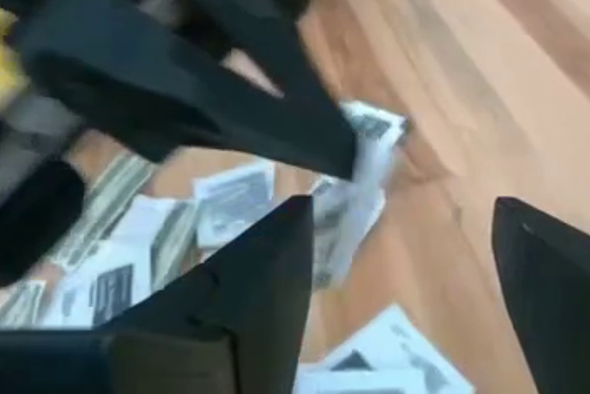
hand-frame displacement to the small packet at (361, 156) (inches; positive means right and down and forward): -0.5, -0.1, 0.8
